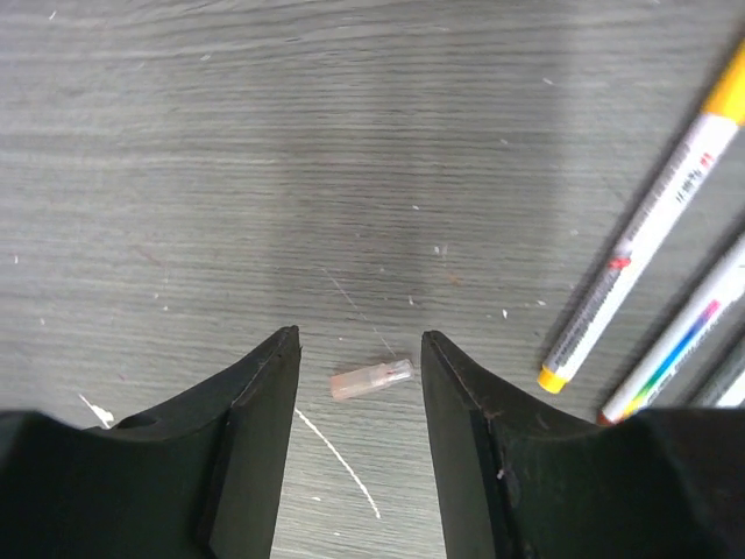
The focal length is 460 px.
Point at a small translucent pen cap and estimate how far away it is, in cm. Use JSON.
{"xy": [347, 384], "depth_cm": 19.1}
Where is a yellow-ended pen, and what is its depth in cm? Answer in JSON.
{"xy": [715, 127], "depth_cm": 12.8}
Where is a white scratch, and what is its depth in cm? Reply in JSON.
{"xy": [309, 424], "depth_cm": 20.2}
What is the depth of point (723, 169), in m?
0.138
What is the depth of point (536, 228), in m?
0.155
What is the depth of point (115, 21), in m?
0.156
